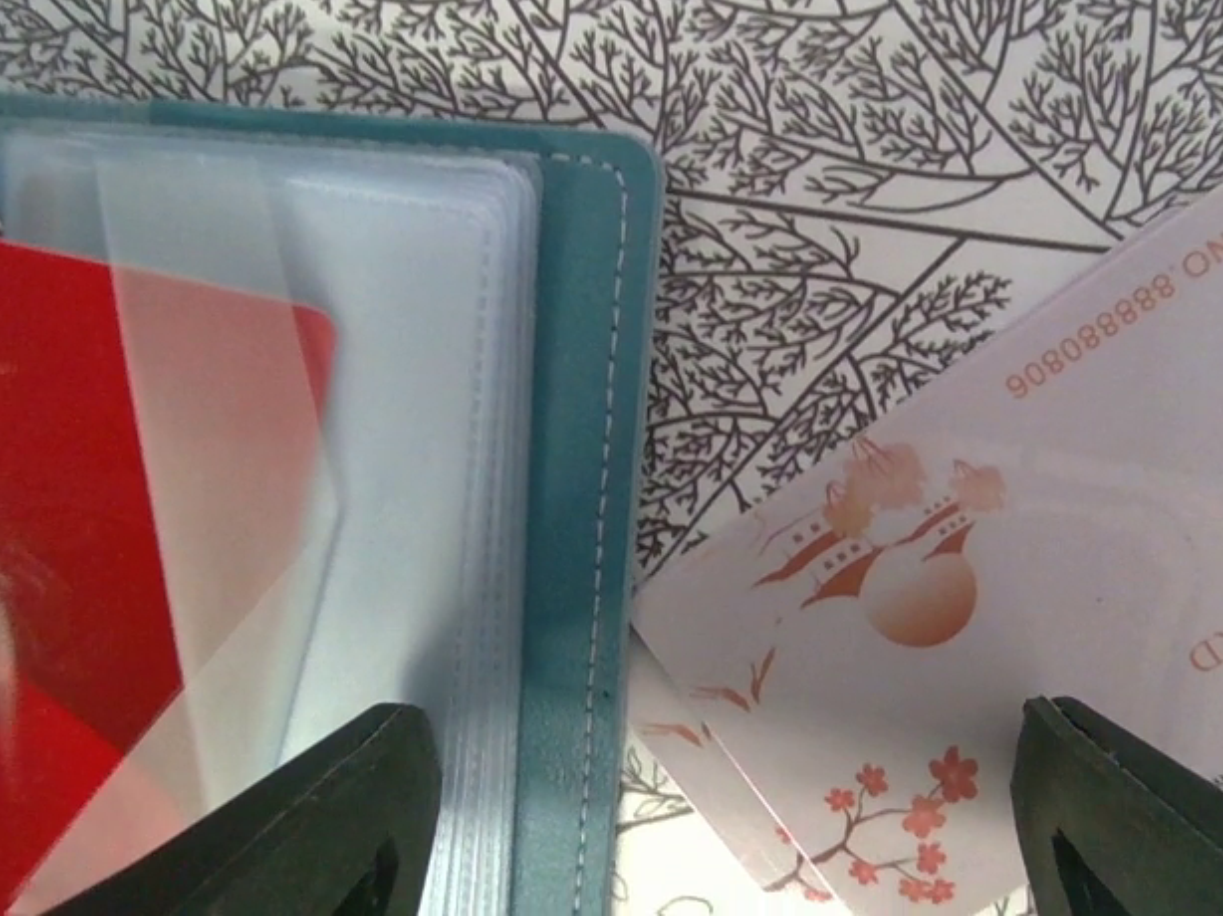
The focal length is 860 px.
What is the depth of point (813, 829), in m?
0.10
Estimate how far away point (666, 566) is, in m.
0.10
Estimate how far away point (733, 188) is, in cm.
9.5
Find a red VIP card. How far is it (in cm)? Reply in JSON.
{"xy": [58, 363], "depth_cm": 8.5}
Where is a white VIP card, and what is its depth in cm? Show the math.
Location: (1180, 516)
Opposite edges: (945, 374), (1219, 771)
Apparent span = √((1219 - 945)² + (771 - 374)²) = 482 px
Actual span ≈ 5.5 cm
Depth = focal length × actual span / apparent span = 860 × 5.5 / 482 = 9.8 cm
